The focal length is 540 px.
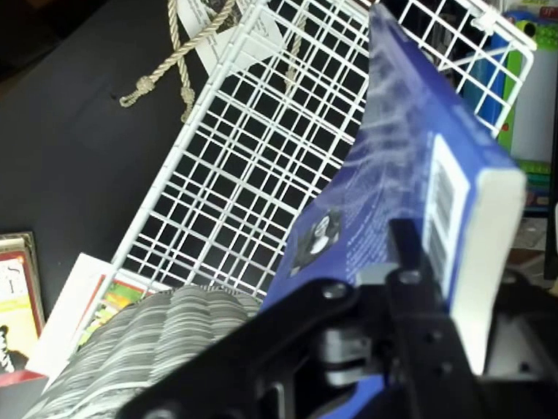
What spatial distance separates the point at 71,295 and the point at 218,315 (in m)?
0.316

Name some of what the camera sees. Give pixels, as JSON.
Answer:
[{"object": "basket", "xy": [234, 191]}, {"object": "book", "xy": [398, 99]}]

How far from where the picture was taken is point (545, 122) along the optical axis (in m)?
0.972

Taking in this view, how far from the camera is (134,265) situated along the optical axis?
0.819 meters

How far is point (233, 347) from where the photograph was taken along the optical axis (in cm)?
10.2

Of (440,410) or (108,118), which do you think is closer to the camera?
(440,410)

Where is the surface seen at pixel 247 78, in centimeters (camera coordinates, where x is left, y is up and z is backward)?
(4.7, 20.0, -82.3)

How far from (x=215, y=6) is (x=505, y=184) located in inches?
30.53

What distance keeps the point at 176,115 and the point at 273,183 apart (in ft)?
0.585

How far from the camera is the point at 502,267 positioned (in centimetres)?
10.9

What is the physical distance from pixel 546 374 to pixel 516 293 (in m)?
0.033

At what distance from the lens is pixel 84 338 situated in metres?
0.618

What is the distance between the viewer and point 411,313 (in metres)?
0.105

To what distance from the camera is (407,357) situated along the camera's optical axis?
0.298 ft

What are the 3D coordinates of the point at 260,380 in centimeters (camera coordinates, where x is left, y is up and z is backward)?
(0.3, -3.0, -9.5)

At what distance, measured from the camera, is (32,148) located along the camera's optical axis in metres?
0.775

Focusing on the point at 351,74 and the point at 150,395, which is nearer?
the point at 150,395
